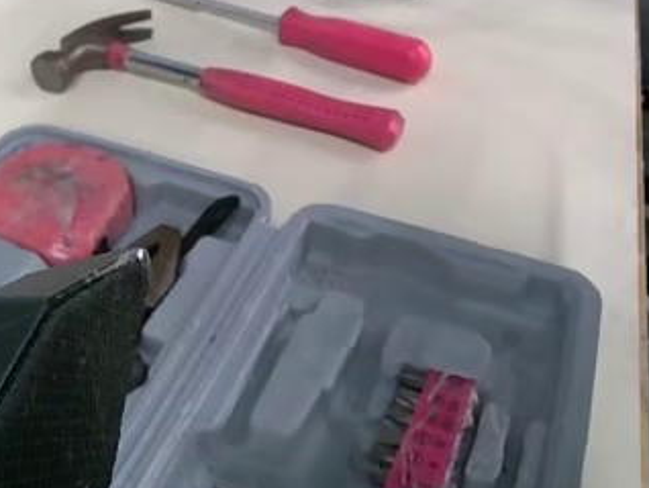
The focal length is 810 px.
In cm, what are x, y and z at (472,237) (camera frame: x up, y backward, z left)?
(0.3, -33.3, -6.1)

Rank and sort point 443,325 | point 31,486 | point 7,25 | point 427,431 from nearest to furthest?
point 31,486 < point 427,431 < point 443,325 < point 7,25

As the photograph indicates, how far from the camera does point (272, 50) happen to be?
437mm

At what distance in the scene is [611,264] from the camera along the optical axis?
0.329m

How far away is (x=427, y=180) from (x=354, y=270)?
77 mm

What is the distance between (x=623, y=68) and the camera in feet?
1.478

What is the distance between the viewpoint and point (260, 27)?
0.451 m

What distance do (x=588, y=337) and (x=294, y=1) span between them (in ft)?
0.937

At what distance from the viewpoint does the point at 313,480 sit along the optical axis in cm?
24.0

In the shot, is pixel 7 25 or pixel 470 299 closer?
pixel 470 299

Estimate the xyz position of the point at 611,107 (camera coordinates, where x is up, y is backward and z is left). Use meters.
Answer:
(0.073, -0.421, -0.151)

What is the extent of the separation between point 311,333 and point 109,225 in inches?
3.48

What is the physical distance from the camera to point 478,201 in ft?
1.152

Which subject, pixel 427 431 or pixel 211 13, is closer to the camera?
pixel 427 431

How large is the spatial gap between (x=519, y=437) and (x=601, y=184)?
0.158 meters

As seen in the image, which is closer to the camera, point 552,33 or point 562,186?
point 562,186

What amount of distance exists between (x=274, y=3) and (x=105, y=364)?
0.416 m

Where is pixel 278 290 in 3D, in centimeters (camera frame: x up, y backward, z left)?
(-1.6, -28.9, 1.7)

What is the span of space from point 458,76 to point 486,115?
1.39 inches

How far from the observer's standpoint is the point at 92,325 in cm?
8.4

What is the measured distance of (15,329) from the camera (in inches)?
2.84

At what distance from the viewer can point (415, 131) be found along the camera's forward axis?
387mm

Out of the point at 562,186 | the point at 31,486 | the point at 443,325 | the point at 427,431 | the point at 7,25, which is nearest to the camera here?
the point at 31,486
